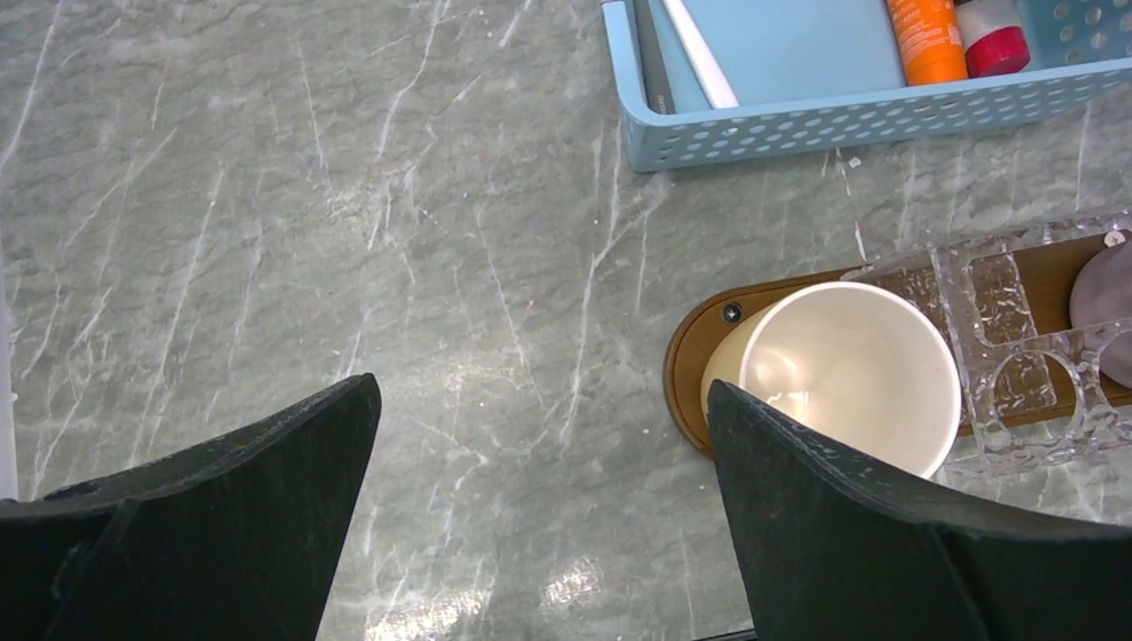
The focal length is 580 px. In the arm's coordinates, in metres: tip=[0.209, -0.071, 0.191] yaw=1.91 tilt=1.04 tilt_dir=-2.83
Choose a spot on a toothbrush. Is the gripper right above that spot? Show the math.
Toothbrush: pixel (713, 80)
Where the gripper would land: (540, 404)
Offset right in the image: about 0.100 m
Offset up in the image: about 0.191 m
Image right, in the arm's axes = (cos(yaw), sin(yaw)) = (cos(1.91), sin(1.91)) = (-0.333, 0.943)
Image up, in the arm's axes = (-sin(yaw), cos(yaw)) = (-0.943, -0.333)
Move = offset right * image right + offset up * image up = 0.100 * (-0.333, 0.943) + 0.191 * (-0.943, -0.333) = (-0.213, 0.031) m
Goal = tip + move = (0.209, -0.071) + (-0.213, 0.031) = (-0.004, -0.040) m
Length of the move = sqrt((-0.213)^2 + 0.031^2) = 0.215 m
Lined up (within 0.02 m)? 0.215 >= 0.02, so no
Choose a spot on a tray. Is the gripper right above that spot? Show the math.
Tray: pixel (808, 56)
Where the gripper would land: (540, 404)
Offset right in the image: about 0.164 m
Offset up in the image: about 0.217 m
Image right, in the arm's axes = (cos(yaw), sin(yaw)) = (cos(1.91), sin(1.91)) = (-0.333, 0.943)
Image up, in the arm's axes = (-sin(yaw), cos(yaw)) = (-0.943, -0.333)
Move = offset right * image right + offset up * image up = 0.164 * (-0.333, 0.943) + 0.217 * (-0.943, -0.333) = (-0.259, 0.082) m
Goal = tip + move = (0.209, -0.071) + (-0.259, 0.082) = (-0.050, 0.011) m
Length of the move = sqrt((-0.259)^2 + 0.082^2) = 0.272 m
Lined up (within 0.02 m)? 0.272 >= 0.02, so no
